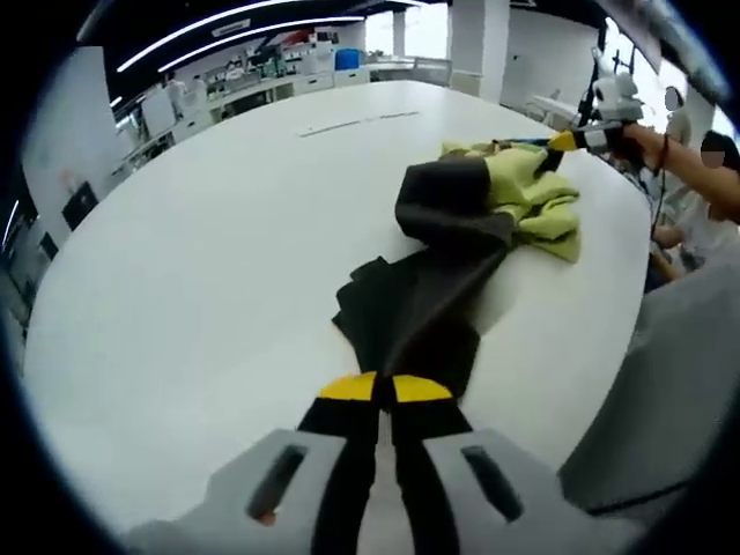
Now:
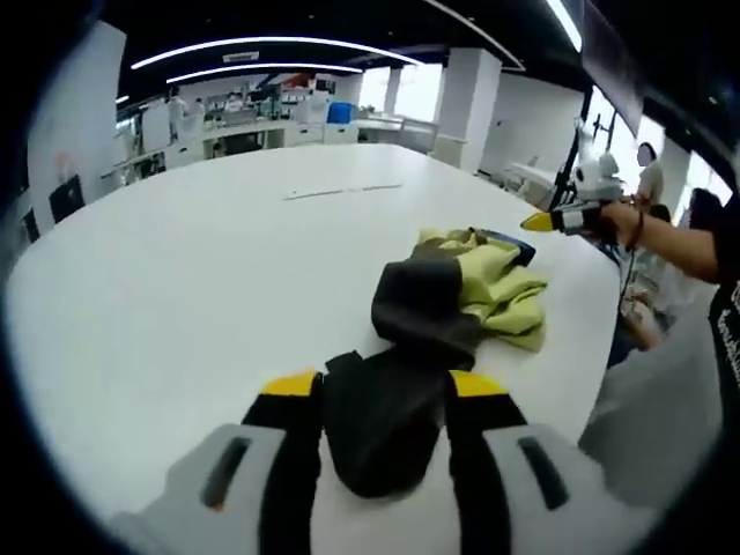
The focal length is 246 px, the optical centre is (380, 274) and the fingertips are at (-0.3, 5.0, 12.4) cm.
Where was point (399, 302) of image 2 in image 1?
[424, 202]
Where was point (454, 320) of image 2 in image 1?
[487, 218]
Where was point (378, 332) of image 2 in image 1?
[405, 232]
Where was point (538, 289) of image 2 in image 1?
[570, 198]
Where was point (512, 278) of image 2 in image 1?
[543, 183]
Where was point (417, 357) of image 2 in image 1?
[449, 252]
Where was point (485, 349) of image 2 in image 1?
[519, 256]
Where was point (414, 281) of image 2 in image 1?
[439, 180]
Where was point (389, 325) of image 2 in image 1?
[415, 222]
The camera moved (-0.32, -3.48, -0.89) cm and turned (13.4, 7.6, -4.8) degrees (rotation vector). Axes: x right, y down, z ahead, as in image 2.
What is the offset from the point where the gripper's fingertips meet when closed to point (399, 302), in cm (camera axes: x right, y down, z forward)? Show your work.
In image 1: (424, 202)
Lens distortion: too large to triangulate
Estimated depth ≈ 21.4 cm
Right of the camera = (x - centre x) * depth / focal length = (399 - 380) * 21.4 / 246 = 1.7 cm
Down from the camera = (y - centre y) * depth / focal length = (302 - 274) * 21.4 / 246 = 2.4 cm
Offset = (right, down, depth) - fingertips = (1.7, 2.4, 21.4) - (-0.3, 5.0, 12.4) = (2.0, -2.6, 9.0) cm
Between the fingers? no
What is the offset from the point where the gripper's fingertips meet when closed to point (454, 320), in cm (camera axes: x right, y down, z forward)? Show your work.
In image 1: (487, 218)
Lens distortion: too large to triangulate
Estimated depth ≈ 20.5 cm
Right of the camera ≈ 6.5 cm
Down from the camera ≈ 4.0 cm
Offset = (right, down, depth) - fingertips = (6.5, 4.0, 20.5) - (-0.3, 5.0, 12.4) = (6.8, -1.0, 8.1) cm
Between the fingers? no
